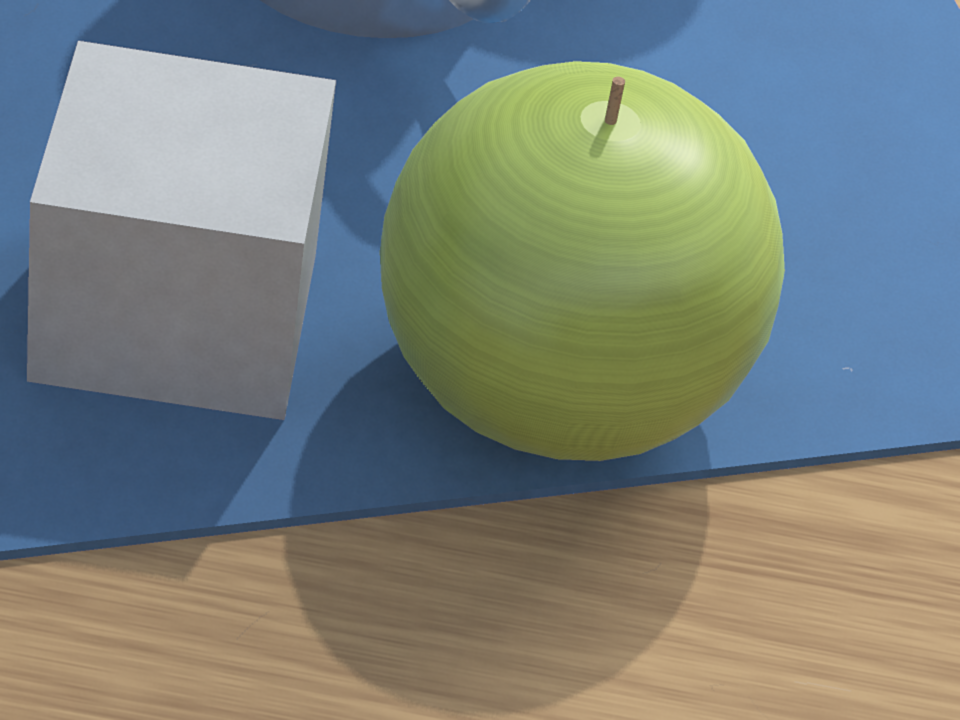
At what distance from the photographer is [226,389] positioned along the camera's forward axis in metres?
0.587

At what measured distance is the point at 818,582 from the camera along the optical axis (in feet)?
1.911

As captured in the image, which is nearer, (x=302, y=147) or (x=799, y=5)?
(x=302, y=147)

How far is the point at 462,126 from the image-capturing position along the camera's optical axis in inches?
22.11

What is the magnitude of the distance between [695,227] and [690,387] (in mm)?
32

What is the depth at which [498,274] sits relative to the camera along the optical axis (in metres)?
0.544

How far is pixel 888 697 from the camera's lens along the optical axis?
0.563 meters

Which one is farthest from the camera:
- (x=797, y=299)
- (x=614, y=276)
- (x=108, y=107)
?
(x=797, y=299)

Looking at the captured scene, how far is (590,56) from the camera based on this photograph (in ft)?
2.257

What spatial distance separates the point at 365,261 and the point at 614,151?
9.6 centimetres

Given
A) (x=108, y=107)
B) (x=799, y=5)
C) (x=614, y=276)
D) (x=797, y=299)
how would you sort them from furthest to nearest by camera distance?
(x=799, y=5) → (x=797, y=299) → (x=108, y=107) → (x=614, y=276)

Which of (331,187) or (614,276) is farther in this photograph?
(331,187)

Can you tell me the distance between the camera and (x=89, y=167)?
0.563m

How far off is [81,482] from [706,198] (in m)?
0.138

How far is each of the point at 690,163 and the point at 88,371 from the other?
133mm

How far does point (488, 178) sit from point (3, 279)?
0.122m

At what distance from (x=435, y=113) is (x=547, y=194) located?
127 millimetres

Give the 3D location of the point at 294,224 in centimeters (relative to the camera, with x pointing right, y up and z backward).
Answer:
(-3.6, 2.7, -55.9)

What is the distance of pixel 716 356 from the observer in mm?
555

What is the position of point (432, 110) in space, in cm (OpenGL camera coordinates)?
(-1.1, 5.8, -66.7)

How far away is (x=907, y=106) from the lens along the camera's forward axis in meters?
0.690

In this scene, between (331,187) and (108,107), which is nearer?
(108,107)

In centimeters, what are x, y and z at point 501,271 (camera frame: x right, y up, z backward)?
(0.4, 1.7, -54.4)
